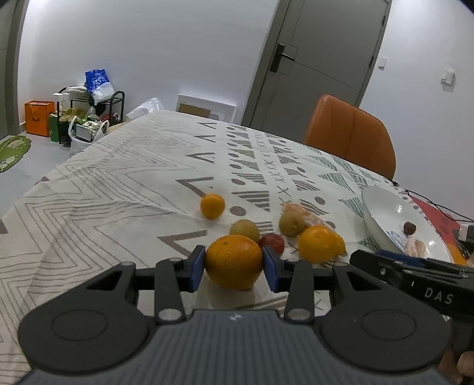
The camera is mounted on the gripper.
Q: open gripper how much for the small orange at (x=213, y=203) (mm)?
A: Roughly 25 mm
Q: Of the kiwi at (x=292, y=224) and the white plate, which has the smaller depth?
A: The kiwi
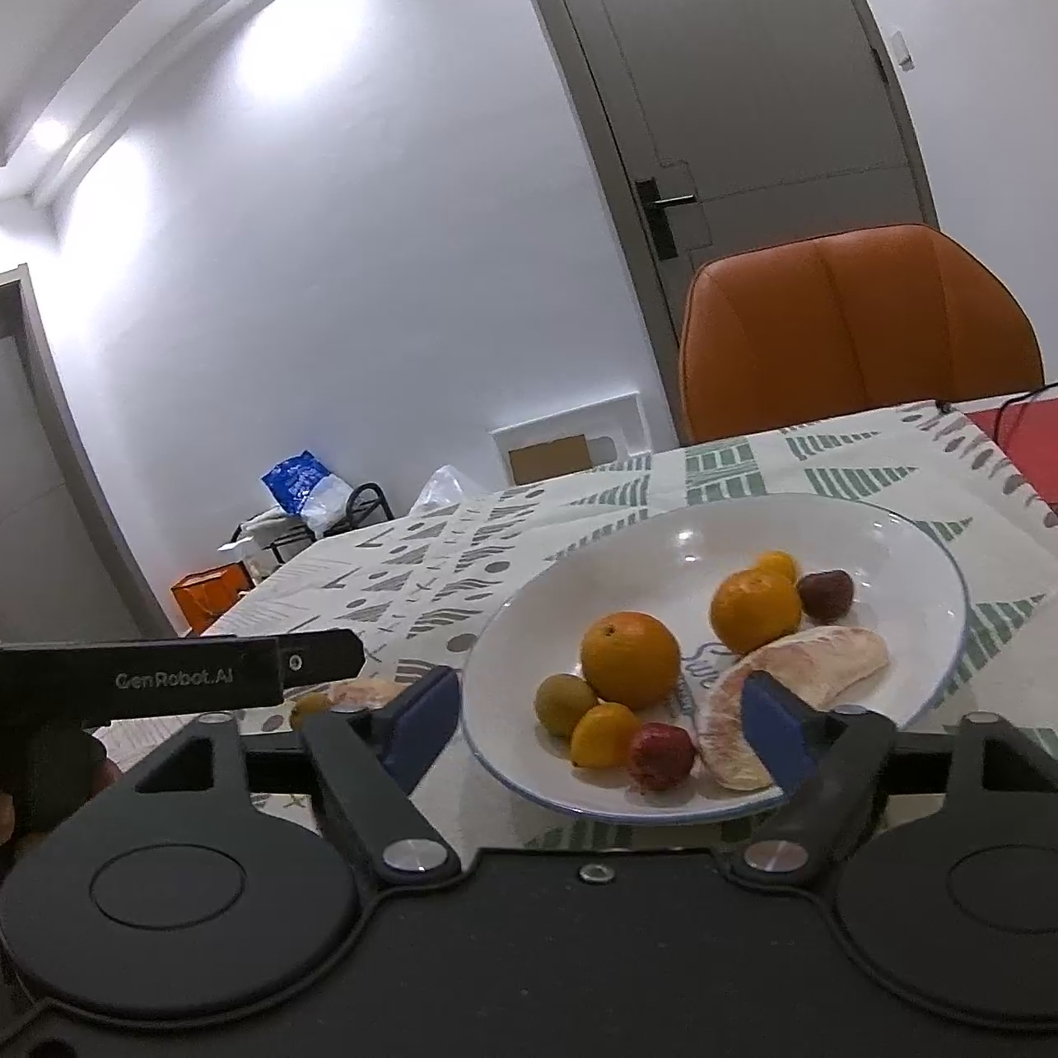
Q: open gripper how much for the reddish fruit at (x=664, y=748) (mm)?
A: Roughly 22 mm
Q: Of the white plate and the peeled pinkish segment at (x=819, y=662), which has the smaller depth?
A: The peeled pinkish segment
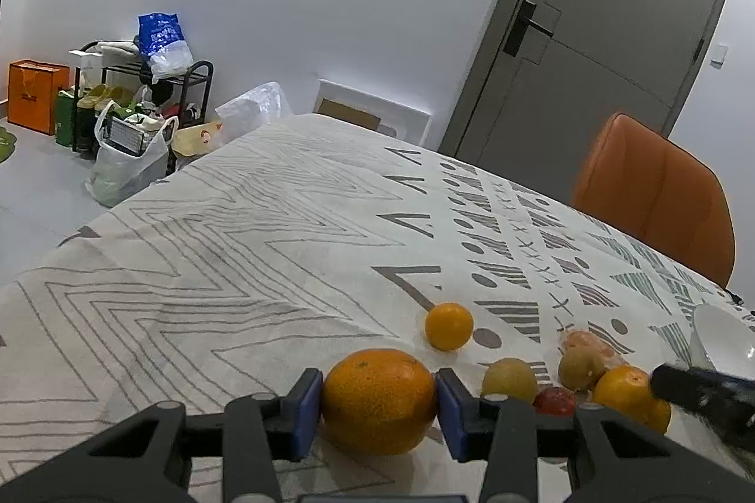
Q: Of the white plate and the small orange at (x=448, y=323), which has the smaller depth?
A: The small orange
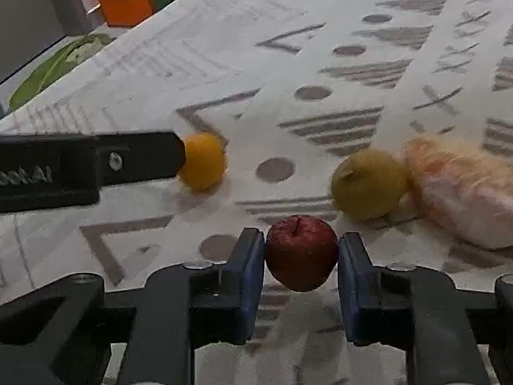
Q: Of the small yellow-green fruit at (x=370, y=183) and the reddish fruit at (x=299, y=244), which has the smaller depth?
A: The reddish fruit
